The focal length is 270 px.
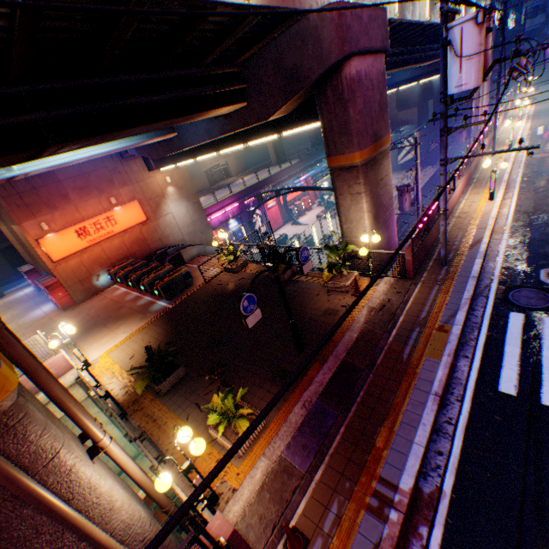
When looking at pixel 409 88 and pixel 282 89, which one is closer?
pixel 282 89

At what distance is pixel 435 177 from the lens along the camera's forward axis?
1657 inches

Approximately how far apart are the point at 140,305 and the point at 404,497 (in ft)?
48.5

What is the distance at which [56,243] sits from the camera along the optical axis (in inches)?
677

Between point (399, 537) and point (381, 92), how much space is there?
13.1 meters

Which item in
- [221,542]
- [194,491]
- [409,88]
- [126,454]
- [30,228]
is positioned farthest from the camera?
[409,88]

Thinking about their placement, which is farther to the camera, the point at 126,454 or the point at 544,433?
the point at 544,433

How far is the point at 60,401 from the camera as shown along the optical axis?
431 centimetres

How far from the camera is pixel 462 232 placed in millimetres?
13008

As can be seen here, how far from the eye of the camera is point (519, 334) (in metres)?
7.85

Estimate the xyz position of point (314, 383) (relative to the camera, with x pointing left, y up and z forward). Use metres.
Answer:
(-1.14, -3.11, 7.82)

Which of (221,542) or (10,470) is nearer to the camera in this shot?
(10,470)

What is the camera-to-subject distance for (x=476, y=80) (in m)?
7.25

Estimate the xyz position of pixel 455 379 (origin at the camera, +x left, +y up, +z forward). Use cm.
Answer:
(-475, -276, 722)

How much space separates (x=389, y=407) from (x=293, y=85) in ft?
34.3

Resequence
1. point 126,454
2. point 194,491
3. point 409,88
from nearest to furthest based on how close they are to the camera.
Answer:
point 194,491 < point 126,454 < point 409,88

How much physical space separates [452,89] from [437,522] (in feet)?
33.3

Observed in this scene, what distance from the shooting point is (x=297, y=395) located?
7.70 m

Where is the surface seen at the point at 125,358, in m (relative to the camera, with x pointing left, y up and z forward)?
(6.32, -3.55, 11.65)

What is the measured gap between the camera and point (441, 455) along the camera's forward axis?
231 inches

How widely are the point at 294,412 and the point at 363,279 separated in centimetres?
650

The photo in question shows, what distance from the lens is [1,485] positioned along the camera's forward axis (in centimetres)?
356

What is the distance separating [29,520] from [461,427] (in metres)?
8.04
